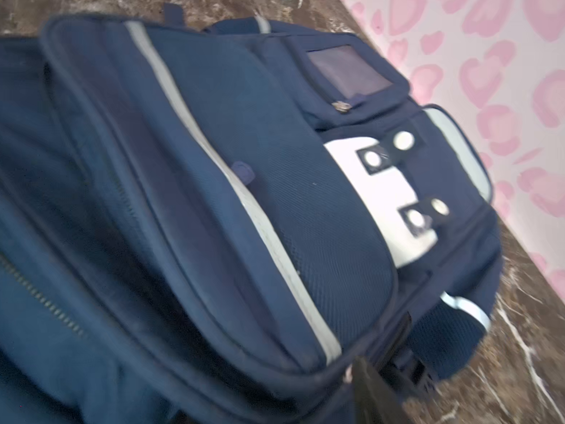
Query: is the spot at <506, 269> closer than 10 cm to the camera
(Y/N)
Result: N.
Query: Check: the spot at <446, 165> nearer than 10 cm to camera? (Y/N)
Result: N.
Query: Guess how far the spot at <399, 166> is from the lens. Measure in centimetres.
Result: Around 22.8 cm.
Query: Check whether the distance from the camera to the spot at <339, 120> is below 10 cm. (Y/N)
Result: N.
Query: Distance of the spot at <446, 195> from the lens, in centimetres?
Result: Around 22.9 cm.
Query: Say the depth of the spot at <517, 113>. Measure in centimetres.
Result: Around 34.3 cm.
